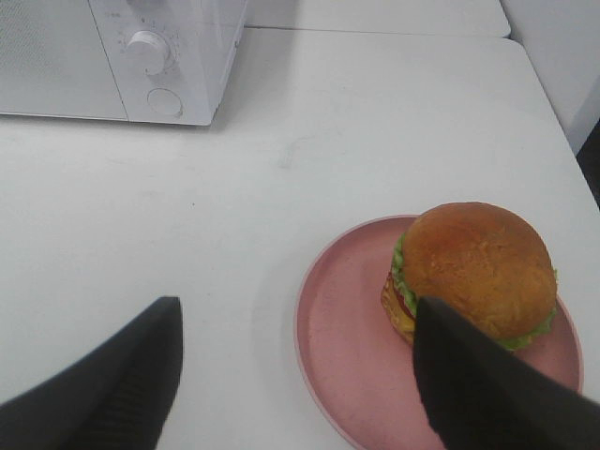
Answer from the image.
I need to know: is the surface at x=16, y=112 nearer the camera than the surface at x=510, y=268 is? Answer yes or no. No
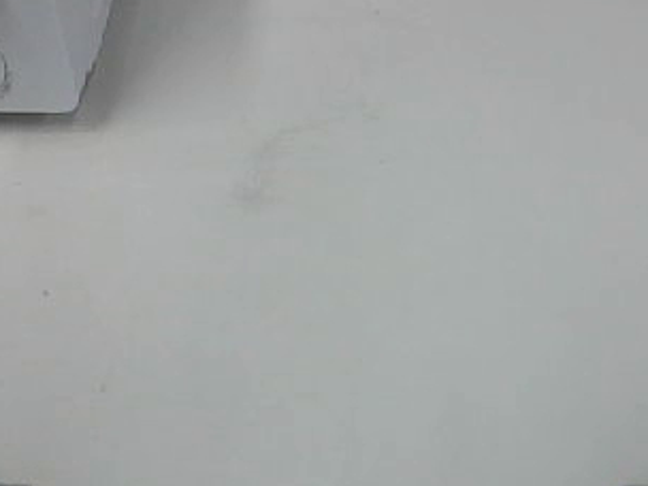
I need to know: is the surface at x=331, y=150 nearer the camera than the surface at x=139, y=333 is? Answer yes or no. No
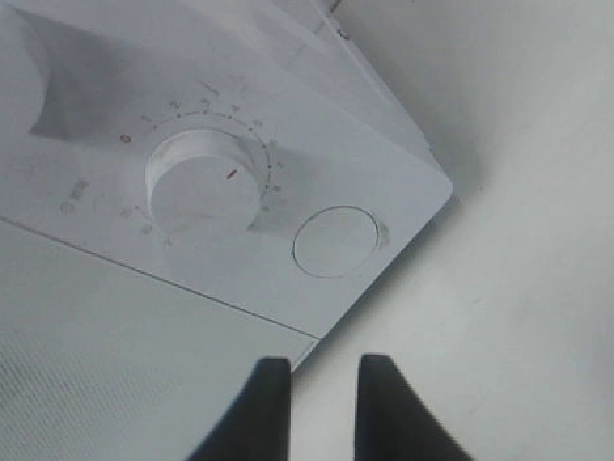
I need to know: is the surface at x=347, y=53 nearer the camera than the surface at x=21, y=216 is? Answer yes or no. No
